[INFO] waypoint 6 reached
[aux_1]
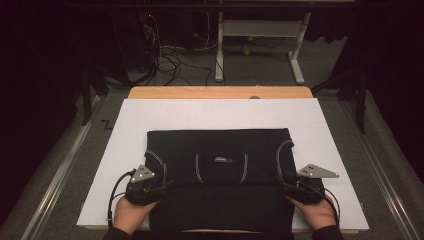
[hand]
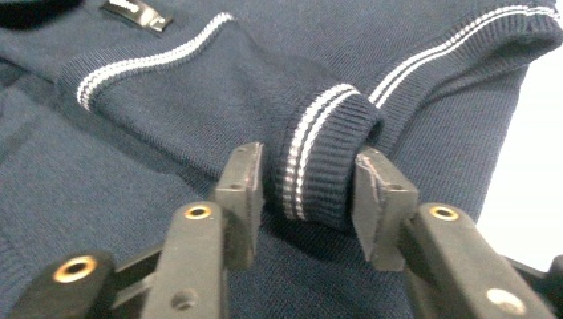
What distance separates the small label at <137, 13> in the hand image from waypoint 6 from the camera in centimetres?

19.9 cm

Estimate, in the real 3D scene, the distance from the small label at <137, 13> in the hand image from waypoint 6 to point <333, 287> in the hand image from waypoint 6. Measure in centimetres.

21.2 cm

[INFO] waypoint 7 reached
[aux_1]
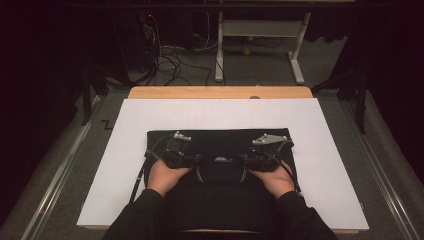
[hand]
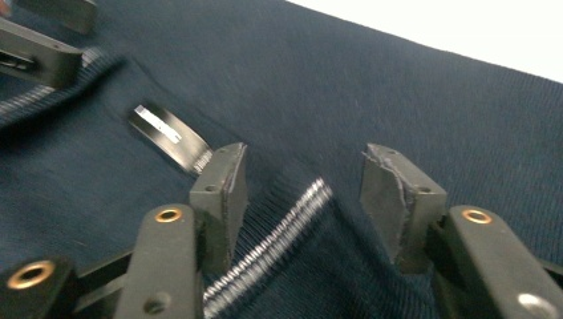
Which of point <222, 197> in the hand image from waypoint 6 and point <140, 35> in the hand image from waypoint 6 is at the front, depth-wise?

point <222, 197> in the hand image from waypoint 6

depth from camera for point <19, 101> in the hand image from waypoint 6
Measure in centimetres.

16.7 cm

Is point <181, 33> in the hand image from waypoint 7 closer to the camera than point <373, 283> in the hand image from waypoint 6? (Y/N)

N

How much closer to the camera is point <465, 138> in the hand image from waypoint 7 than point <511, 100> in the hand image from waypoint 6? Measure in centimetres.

2.2 cm

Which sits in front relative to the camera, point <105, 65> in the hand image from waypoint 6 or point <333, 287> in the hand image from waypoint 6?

point <333, 287> in the hand image from waypoint 6

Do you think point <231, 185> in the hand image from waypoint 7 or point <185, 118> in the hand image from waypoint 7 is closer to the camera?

point <231, 185> in the hand image from waypoint 7

